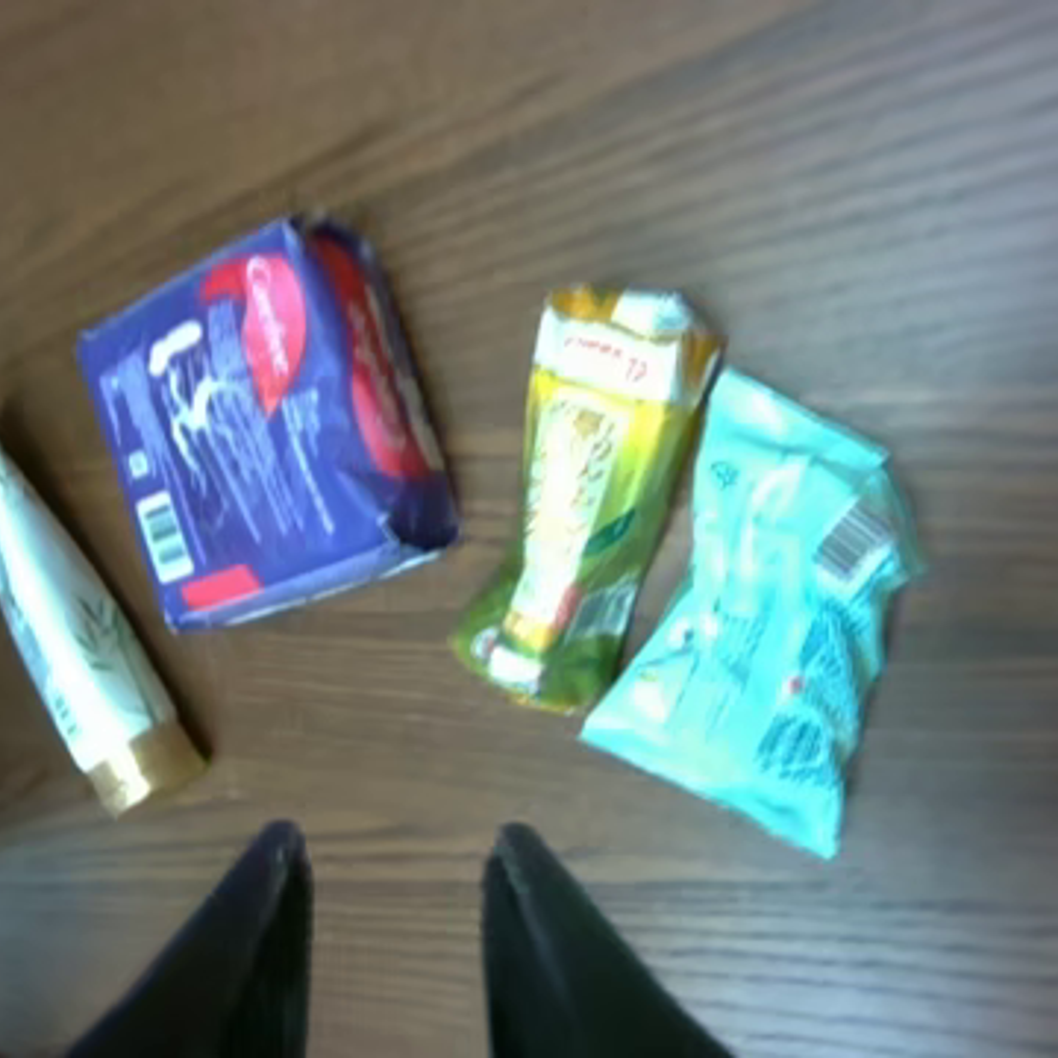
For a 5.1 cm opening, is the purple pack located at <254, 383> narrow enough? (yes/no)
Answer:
no
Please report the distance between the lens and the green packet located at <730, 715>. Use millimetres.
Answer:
about 304 mm
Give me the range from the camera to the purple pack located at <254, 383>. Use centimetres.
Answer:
about 33.8 cm
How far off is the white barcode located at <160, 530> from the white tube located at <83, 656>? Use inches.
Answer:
about 3.7 in
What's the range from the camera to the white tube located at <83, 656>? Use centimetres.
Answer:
about 43.0 cm
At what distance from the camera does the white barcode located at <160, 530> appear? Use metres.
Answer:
about 0.375 m
